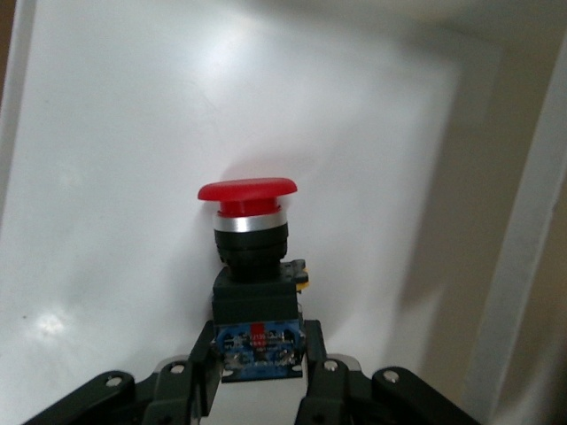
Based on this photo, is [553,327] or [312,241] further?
[553,327]

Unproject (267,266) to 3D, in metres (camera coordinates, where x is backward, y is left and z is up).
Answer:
(-0.134, 0.007, -0.020)

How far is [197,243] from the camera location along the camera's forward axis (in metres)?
0.153

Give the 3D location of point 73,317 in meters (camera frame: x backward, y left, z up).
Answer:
(-0.150, 0.094, -0.046)

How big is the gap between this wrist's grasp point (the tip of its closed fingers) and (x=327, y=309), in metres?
0.034

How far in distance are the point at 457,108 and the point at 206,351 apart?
5.99 inches

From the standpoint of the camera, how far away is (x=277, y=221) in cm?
13.2

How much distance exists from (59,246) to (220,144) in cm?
8.1

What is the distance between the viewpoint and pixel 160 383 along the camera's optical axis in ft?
0.354

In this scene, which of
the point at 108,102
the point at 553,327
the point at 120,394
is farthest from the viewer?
the point at 553,327

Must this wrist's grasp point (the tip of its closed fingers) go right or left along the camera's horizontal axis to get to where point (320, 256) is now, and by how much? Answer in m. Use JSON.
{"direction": "right", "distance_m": 0.027}

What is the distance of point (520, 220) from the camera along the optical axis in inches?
4.54

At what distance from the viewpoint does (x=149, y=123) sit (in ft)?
0.467

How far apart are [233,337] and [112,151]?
0.298 ft

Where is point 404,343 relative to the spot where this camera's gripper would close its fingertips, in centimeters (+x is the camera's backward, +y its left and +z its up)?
(-0.9, -7.1, -0.6)

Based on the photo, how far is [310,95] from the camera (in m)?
0.149

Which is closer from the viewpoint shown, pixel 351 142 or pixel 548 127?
pixel 548 127

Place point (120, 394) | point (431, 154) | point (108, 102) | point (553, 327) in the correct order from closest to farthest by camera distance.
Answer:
point (120, 394)
point (108, 102)
point (431, 154)
point (553, 327)

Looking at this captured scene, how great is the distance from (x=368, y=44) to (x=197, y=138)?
8.4cm

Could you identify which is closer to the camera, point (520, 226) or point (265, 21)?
point (520, 226)

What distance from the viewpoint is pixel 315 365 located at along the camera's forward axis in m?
0.119

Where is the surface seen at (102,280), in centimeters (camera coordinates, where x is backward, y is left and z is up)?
(-15.0, 8.0, -2.9)

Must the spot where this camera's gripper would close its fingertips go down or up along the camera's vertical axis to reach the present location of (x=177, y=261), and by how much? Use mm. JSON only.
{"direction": "up", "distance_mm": 38}

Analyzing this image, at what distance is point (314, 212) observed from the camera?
15.7 cm

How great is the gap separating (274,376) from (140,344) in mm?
67

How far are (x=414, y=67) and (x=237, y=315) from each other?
0.428 feet

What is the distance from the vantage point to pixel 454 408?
0.093 meters
